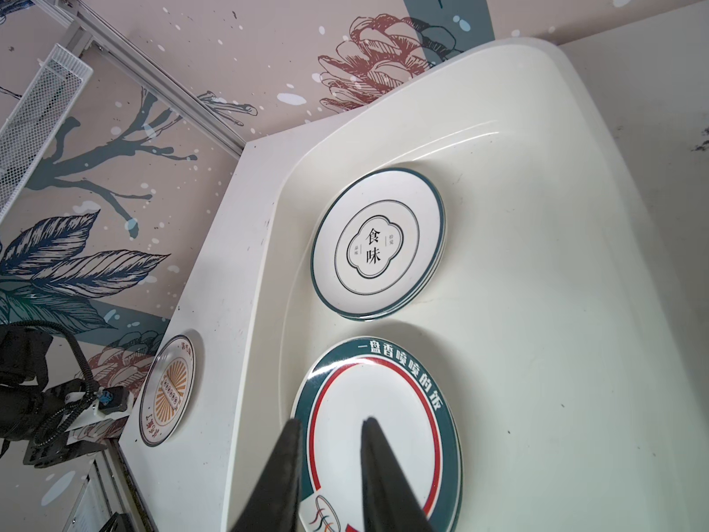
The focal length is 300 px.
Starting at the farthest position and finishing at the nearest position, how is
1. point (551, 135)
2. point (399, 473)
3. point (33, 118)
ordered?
point (33, 118)
point (551, 135)
point (399, 473)

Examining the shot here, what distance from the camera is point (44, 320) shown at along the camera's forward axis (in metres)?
0.535

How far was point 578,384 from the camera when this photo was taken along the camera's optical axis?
0.763 ft

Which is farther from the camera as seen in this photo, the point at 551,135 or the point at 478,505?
the point at 551,135

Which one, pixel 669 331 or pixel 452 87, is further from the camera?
pixel 452 87

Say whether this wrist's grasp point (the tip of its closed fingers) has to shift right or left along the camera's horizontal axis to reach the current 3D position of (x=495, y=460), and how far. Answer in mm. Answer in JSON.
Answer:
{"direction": "right", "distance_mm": 116}

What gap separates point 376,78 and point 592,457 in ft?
1.626

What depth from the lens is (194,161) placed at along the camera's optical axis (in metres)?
0.717

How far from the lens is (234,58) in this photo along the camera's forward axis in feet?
1.746

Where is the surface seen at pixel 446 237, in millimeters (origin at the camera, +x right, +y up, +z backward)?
(89, 26, -304)

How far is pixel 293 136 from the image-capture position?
0.618 m

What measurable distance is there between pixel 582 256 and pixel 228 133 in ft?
2.535

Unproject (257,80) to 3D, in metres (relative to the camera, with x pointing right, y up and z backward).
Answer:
(-0.192, 0.340, -0.566)

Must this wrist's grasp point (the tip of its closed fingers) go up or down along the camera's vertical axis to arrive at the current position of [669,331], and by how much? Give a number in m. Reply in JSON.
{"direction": "up", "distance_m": 0.020}

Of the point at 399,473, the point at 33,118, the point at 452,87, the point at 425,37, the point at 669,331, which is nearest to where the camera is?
the point at 399,473

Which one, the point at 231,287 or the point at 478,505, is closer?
the point at 478,505

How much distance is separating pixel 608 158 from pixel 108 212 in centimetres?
79.2

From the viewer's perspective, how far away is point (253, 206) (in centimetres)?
61.1

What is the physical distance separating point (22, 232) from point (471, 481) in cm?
78.2

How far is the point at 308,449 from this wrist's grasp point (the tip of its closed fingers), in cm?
25.9

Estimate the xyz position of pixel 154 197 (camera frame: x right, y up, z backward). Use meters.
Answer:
(-0.470, 0.150, -0.660)

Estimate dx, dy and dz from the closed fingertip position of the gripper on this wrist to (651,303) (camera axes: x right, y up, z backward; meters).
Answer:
(0.161, 0.031, -0.073)

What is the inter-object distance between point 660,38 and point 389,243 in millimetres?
295

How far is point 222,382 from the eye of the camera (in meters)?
0.468

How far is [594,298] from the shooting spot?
0.804 feet

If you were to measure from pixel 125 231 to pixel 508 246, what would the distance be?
0.735 metres

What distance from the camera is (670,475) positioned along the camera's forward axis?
0.640ft
